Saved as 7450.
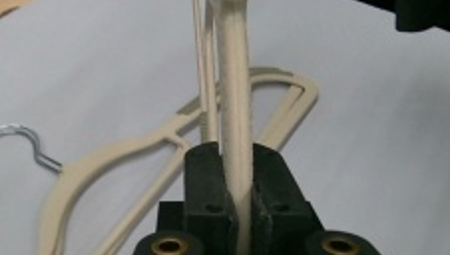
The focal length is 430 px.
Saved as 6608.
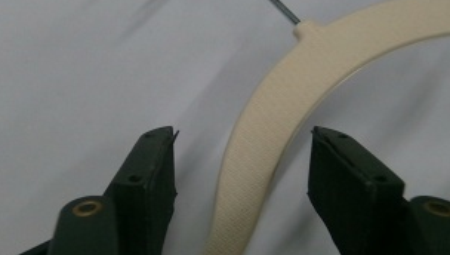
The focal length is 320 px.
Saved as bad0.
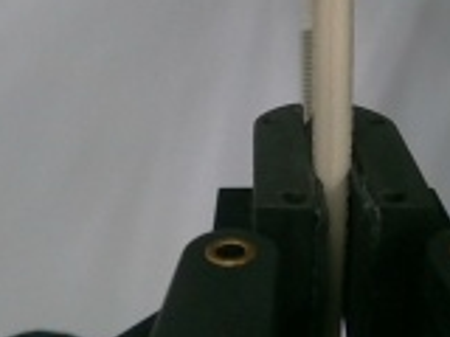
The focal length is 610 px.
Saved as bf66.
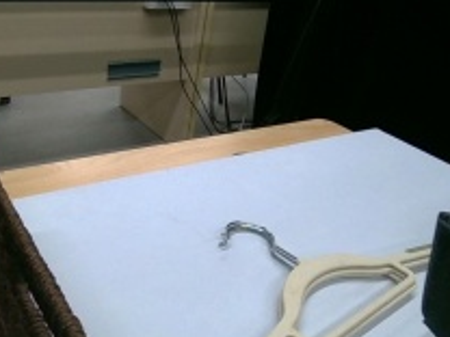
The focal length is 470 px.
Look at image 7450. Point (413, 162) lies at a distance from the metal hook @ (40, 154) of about 311 mm.
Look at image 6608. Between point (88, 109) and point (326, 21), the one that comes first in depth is point (88, 109).
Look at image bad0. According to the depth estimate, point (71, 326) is 217 mm from the camera.
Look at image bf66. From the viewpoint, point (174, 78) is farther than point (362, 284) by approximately 1349 mm.
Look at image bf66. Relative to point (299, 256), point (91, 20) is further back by 1030 mm.
